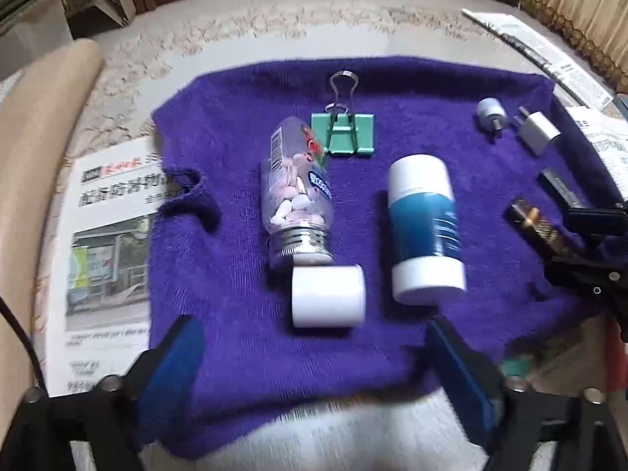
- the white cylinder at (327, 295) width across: 1.2 in.
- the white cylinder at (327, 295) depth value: 5.0 in.
